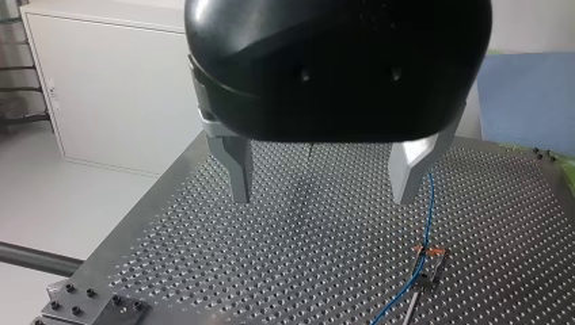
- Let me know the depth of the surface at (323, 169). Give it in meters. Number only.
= 0.856
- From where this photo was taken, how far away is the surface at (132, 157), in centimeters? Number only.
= 190.9
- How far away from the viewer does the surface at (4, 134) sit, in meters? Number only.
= 2.176
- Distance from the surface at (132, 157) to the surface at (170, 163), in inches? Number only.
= 7.5
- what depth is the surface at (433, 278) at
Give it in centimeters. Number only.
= 45.7
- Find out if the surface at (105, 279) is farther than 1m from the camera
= No.
